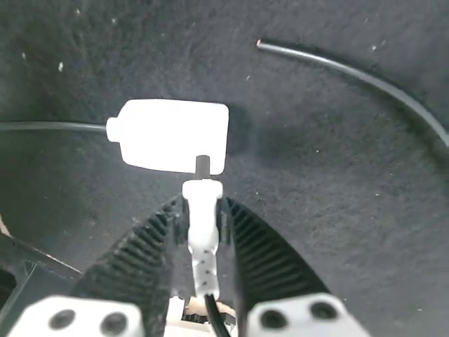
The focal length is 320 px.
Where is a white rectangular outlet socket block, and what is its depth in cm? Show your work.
Position in the image: (163, 135)
Opposite edges: (107, 130), (226, 139)
Apparent span = sqrt((226 - 107)**2 + (139 - 130)**2) = 119 px
Real span ~ 5.0 cm
Distance = focal length * real span / apparent span = 320 * 5.0 / 119 = 13.4 cm
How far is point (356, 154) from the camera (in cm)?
16.1
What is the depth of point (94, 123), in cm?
16.2
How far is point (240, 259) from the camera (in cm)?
9.7
